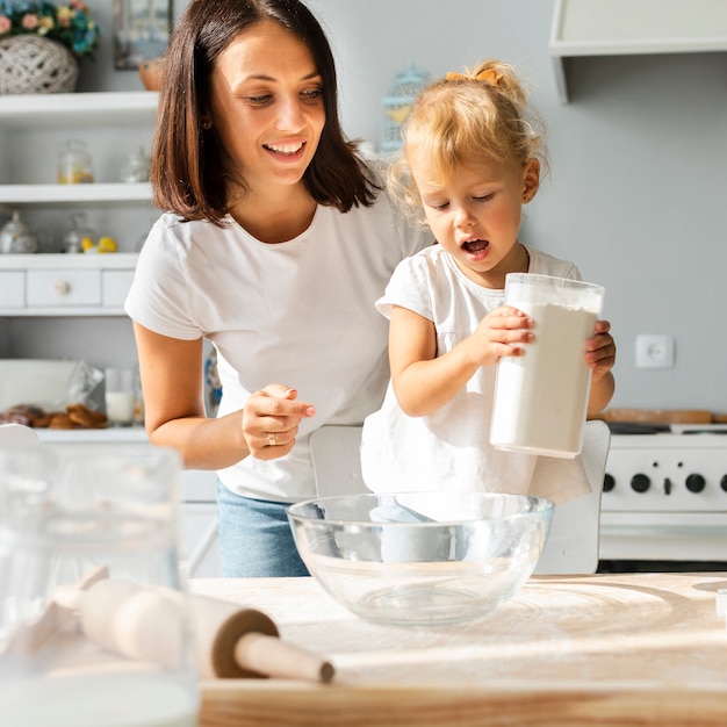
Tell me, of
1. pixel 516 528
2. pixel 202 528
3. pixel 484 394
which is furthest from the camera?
pixel 202 528

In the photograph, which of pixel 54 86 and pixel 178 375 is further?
pixel 54 86

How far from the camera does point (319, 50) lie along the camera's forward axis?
1.35m

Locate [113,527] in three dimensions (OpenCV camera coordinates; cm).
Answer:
(-12, 8, 47)

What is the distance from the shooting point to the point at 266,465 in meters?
1.50

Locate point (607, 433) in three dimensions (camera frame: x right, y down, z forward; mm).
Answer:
(325, 93, 1323)

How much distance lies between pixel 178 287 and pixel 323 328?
22cm

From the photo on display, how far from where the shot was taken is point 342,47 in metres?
3.07

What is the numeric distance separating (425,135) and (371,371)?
0.38 meters

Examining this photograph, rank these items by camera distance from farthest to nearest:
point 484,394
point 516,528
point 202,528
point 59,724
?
point 202,528, point 484,394, point 516,528, point 59,724

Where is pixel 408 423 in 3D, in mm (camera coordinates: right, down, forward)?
(58, 78, 1296)

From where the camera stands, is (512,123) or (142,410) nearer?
(512,123)

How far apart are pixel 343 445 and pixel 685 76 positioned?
1993 millimetres

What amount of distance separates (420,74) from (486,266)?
1835mm

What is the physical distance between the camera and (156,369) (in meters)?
1.44

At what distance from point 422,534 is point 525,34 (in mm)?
2535

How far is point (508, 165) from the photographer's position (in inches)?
49.9

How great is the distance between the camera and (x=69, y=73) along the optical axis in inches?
120

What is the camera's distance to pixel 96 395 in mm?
3104

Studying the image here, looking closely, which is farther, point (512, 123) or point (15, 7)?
point (15, 7)

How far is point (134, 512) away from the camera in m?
0.46

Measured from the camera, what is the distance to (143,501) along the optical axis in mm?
465

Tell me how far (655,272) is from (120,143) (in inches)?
68.1
